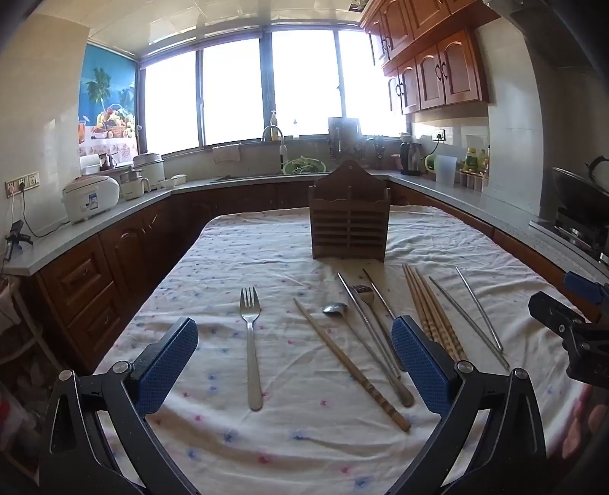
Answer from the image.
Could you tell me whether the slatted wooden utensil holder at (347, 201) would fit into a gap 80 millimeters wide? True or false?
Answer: false
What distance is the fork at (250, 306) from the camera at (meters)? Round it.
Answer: 0.32 meters
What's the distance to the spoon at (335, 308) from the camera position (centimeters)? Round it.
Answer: 31 centimeters
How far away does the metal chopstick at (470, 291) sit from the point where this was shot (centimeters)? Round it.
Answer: 30 centimeters
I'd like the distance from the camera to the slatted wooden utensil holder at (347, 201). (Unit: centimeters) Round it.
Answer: 40 centimeters
